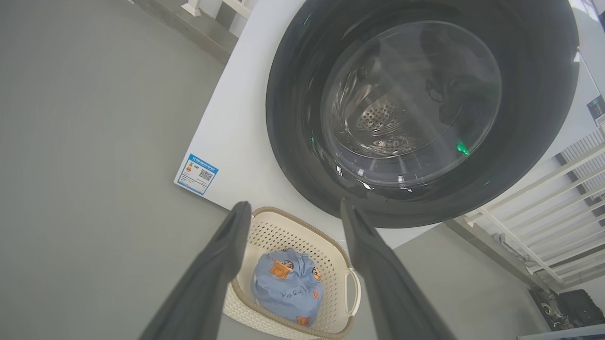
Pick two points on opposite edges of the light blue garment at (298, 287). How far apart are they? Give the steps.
True size ≈ 15.9 cm
Opposite edges: (254, 272), (323, 296)
Apparent size = √((323 − 254)² + (296 − 272)²) = 73 px
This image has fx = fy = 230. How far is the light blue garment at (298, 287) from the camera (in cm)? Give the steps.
Depth = focal length × true size / apparent size = 230 × 15.9 / 73 = 50.1 cm
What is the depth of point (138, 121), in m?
0.620
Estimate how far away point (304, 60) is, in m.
0.337
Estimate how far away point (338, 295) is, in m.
0.546
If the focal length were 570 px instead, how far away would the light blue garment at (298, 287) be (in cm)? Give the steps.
Depth = focal length × true size / apparent size = 570 × 15.9 / 73 = 124.2 cm
